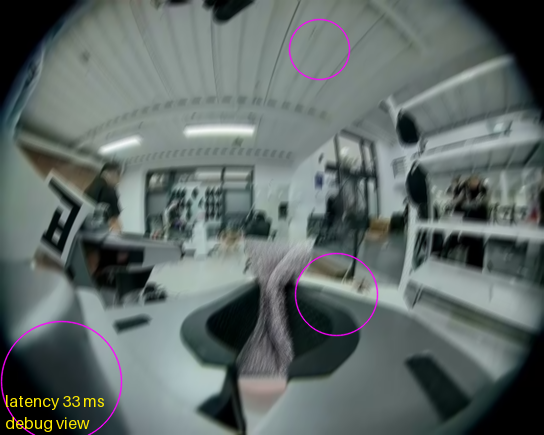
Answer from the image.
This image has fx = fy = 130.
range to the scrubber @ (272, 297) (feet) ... 0.3
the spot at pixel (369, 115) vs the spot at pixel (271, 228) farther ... spot at pixel (369, 115)
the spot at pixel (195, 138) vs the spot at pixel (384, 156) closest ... spot at pixel (195, 138)
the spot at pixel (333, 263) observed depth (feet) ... 6.7
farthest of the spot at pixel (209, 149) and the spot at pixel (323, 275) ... spot at pixel (209, 149)
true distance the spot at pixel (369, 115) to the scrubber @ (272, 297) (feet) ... 20.5
